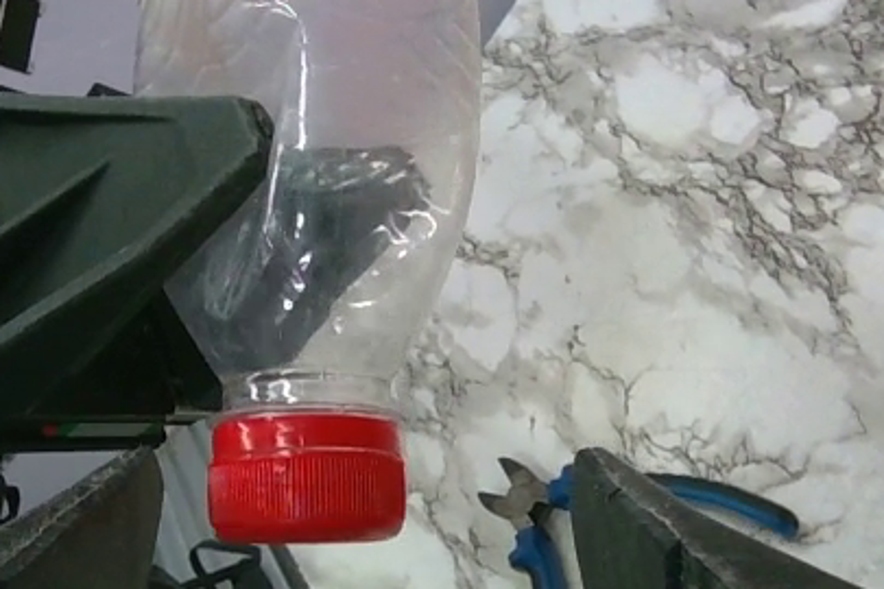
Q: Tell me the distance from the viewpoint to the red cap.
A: about 13.3 cm
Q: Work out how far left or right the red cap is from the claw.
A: left: 0.8 cm
